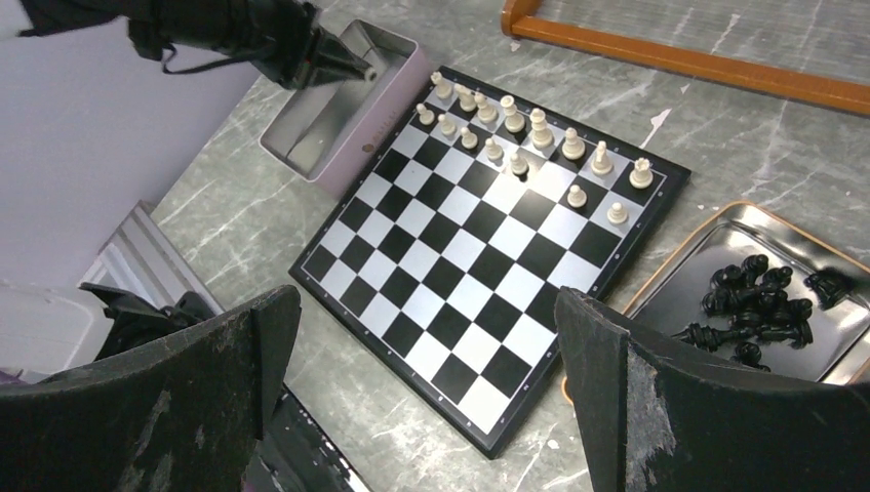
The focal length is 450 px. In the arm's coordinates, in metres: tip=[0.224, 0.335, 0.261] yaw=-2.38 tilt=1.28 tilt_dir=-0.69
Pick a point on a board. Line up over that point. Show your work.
Board: at (442, 255)
Where the gripper would land: (540, 371)
Gap right in the image ≈ -0.082 m
Gap up in the image ≈ 0.107 m
Image right, in the arm's axes = (cos(yaw), sin(yaw)) = (cos(-2.38), sin(-2.38)) = (-0.724, -0.690)
Image up, in the arm's axes = (-sin(yaw), cos(yaw)) = (0.690, -0.724)
Move = gap right × image right + gap up × image up = -0.082 × (-0.724, -0.690) + 0.107 × (0.690, -0.724) = (0.133, -0.021) m
New position = tip + move = (0.224, 0.335) + (0.133, -0.021) = (0.357, 0.314) m
Length of the move = √(0.133² + (-0.021)²) = 0.135 m
Lined up to begin with (within 0.02 m)? 0.135 ≥ 0.02, so no
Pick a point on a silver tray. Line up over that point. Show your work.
Silver tray: at (744, 231)
Where the gripper would land: (540, 371)
Gap right in the image ≈ 0.164 m
Gap up in the image ≈ 0.099 m
Image right, in the arm's axes = (cos(yaw), sin(yaw)) = (cos(-2.38), sin(-2.38)) = (-0.724, -0.690)
Image up, in the arm's axes = (-sin(yaw), cos(yaw)) = (0.690, -0.724)
Move = gap right × image right + gap up × image up = 0.164 × (-0.724, -0.690) + 0.099 × (0.690, -0.724) = (-0.050, -0.185) m
New position = tip + move = (0.224, 0.335) + (-0.050, -0.185) = (0.174, 0.150) m
Length of the move = √((-0.050)² + (-0.185)²) = 0.192 m
Lined up to begin with (within 0.02 m)? 0.192 ≥ 0.02, so no
